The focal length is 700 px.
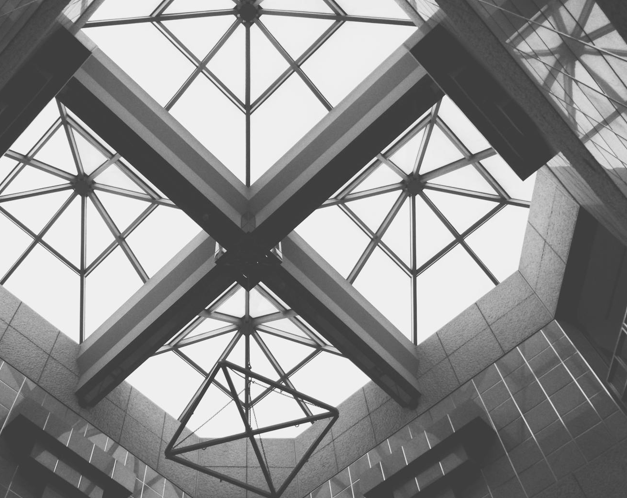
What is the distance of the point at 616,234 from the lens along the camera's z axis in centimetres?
1769

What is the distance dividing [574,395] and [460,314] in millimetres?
6409

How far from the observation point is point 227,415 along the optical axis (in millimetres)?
28292

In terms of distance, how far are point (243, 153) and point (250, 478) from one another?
40.0 ft

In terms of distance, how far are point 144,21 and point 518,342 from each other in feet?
50.2

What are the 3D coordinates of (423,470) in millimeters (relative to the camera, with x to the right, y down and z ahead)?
(3369, 6858, 21784)

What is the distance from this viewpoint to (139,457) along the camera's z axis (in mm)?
24110

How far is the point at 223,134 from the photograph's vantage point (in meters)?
22.7

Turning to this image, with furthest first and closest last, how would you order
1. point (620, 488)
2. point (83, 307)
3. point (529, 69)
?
1. point (83, 307)
2. point (620, 488)
3. point (529, 69)

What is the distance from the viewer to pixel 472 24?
14.1 m

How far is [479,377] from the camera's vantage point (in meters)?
23.4

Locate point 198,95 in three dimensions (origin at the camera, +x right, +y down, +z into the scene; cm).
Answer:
(-368, -488, 2219)

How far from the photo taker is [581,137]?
12.8 metres

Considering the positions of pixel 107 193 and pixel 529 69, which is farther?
pixel 107 193

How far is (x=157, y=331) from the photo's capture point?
23.4 meters

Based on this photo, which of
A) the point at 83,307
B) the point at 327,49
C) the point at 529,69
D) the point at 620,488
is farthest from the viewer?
the point at 83,307

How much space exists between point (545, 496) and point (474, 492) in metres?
2.37

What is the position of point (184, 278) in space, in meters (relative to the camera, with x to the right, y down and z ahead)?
(-4.44, 1.01, 23.68)

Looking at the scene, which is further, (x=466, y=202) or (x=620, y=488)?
(x=466, y=202)

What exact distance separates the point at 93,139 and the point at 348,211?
8944 mm

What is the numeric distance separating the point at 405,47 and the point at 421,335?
434 inches

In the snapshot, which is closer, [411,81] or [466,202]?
[411,81]

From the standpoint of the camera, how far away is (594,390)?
19.7 m
